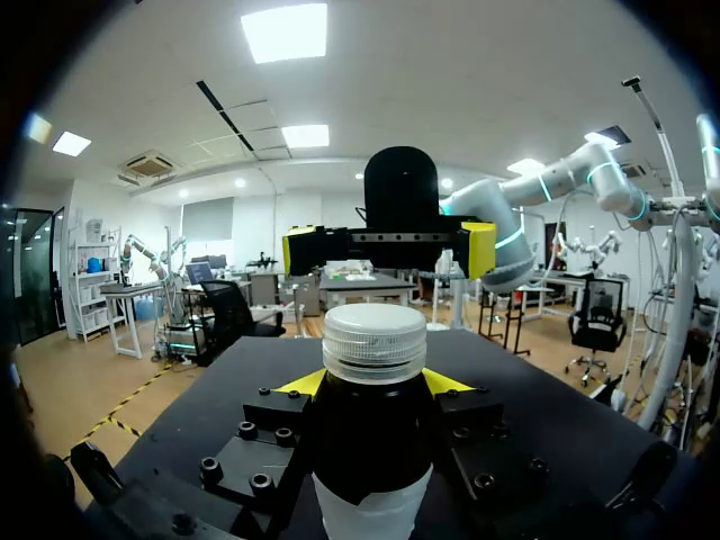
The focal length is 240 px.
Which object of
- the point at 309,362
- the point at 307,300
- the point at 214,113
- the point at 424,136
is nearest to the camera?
the point at 309,362

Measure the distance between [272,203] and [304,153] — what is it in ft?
4.48

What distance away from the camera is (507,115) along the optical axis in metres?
1.66

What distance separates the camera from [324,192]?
12.648 feet

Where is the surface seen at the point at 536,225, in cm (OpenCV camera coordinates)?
(377.6, -119.0, 431.8)

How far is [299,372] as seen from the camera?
1.405 feet

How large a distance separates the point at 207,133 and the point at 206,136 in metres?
0.08

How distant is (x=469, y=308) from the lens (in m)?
4.23

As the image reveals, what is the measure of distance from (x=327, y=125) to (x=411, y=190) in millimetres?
2479

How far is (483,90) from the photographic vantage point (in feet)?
4.54

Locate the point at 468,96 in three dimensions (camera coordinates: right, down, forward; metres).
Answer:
(0.885, -1.611, 1.510)

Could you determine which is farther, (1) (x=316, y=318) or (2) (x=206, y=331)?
(1) (x=316, y=318)

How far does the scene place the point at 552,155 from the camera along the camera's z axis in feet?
7.24

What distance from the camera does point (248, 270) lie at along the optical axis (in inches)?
131.37

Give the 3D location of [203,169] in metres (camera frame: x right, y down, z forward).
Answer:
(-2.369, -1.565, 2.551)

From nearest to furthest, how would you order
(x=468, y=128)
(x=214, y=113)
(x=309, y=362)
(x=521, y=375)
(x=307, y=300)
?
1. (x=521, y=375)
2. (x=309, y=362)
3. (x=214, y=113)
4. (x=468, y=128)
5. (x=307, y=300)

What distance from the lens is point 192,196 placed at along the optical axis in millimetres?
3231

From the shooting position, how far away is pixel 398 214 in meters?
0.21

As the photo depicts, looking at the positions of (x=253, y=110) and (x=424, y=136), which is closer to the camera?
(x=253, y=110)

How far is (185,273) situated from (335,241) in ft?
9.59

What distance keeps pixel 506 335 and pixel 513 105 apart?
236.3 centimetres

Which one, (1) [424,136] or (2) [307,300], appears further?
(2) [307,300]

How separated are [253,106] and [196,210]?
10.078 feet
